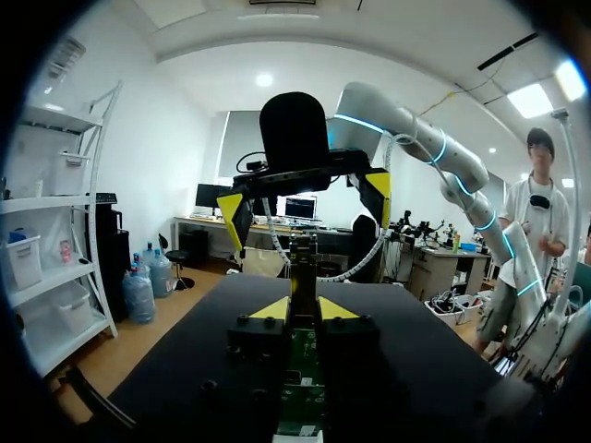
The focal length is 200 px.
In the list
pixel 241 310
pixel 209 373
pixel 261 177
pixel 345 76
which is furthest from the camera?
pixel 345 76

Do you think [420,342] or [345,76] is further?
[345,76]

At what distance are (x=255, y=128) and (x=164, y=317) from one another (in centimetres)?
294.7

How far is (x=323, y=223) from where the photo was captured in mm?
2930

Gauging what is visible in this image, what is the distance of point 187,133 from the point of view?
2.257 meters

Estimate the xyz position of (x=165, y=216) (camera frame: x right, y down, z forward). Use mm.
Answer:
(-1787, -120, 2065)

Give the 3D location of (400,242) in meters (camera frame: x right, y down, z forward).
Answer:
(1.218, 0.209, 2.228)

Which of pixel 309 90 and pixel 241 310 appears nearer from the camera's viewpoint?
pixel 241 310

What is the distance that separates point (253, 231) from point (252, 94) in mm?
2012

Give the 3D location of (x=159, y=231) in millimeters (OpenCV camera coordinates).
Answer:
(-1803, 69, 1946)

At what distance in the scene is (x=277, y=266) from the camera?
1.587 metres

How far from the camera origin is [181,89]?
1.742 metres

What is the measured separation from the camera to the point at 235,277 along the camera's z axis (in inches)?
25.73

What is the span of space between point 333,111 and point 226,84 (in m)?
1.679

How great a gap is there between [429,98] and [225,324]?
287.8 cm

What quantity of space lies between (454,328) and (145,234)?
3.470m

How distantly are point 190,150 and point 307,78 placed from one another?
6.446 feet

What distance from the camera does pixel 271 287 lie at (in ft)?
2.017

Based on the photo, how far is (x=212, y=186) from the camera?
8.966 ft

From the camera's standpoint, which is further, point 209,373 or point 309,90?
point 309,90

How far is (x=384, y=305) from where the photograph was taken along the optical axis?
53.4 centimetres

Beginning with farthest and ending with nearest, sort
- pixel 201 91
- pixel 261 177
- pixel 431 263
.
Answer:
pixel 201 91
pixel 431 263
pixel 261 177

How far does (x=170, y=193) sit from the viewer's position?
6.960ft
